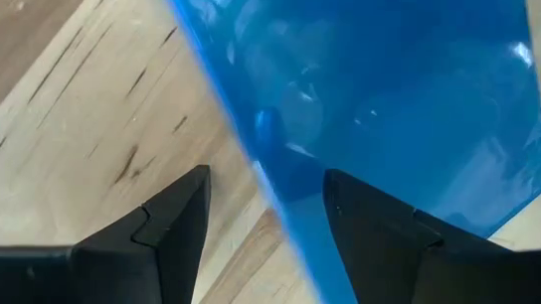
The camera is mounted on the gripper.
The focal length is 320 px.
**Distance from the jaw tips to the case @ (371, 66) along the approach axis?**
2.8 cm

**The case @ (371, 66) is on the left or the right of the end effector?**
right

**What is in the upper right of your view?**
It is a smooth, glossy blue object with a straight edge, perhaps a plastic case or folder.

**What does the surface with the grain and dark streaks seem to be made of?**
Wood

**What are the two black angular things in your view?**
Your gripper's fingers

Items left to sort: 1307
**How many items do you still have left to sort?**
1307 items

